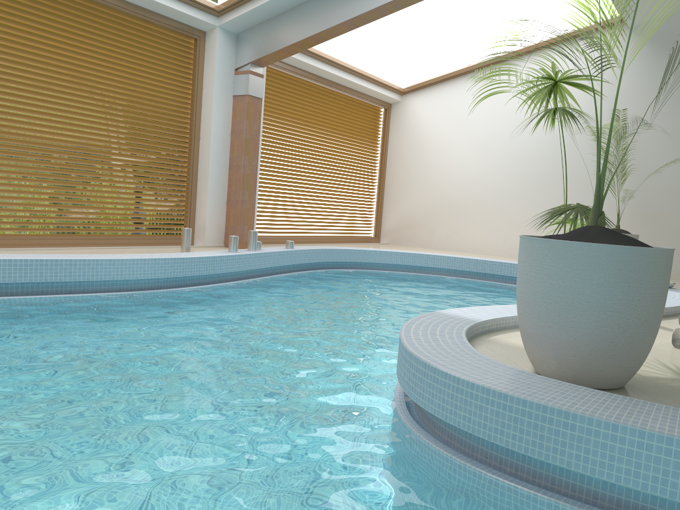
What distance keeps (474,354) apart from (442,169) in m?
9.68

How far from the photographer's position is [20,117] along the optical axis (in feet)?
21.4

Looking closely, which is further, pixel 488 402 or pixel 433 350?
pixel 433 350

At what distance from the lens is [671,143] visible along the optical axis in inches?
384

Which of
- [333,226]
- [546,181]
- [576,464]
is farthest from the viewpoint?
[333,226]

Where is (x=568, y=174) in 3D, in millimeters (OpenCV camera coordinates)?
(4140, -1464, 10688)

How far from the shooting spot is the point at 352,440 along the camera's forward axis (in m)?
2.47

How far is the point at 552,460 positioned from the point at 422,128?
1080cm

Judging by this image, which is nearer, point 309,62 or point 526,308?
point 526,308

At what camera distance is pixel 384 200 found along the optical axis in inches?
505

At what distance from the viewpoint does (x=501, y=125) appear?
37.2 ft

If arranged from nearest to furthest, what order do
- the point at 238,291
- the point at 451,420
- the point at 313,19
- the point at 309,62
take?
the point at 451,420 → the point at 238,291 → the point at 313,19 → the point at 309,62

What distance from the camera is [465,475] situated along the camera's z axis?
223cm

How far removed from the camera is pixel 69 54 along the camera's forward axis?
6.87 m

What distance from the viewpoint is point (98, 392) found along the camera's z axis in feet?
9.24

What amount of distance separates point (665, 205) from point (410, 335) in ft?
28.1

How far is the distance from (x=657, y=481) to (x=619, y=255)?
2.97 feet

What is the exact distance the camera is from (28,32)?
6473 mm

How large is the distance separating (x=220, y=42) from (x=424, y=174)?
216 inches

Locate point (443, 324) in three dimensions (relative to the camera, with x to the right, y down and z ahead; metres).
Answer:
(0.60, 0.40, 3.43)

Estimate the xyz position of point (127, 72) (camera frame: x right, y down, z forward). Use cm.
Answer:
(-272, -234, 756)

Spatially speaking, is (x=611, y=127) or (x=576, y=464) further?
(x=611, y=127)

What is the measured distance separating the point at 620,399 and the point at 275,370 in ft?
6.13
